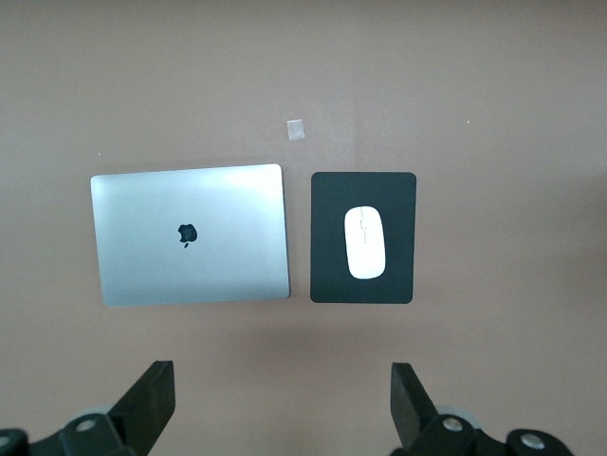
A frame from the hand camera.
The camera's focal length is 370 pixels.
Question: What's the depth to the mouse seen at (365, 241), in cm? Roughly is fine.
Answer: 58 cm.

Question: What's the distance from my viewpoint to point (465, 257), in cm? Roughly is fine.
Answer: 58 cm.

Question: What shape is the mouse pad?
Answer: A rectangle with rounded corners

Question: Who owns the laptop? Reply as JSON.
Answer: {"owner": null, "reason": "The photo can't show who owns it."}

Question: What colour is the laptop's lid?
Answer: The laptop's lid is silver.

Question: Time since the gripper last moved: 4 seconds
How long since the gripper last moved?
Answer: The gripper last moved 4 seconds ago.

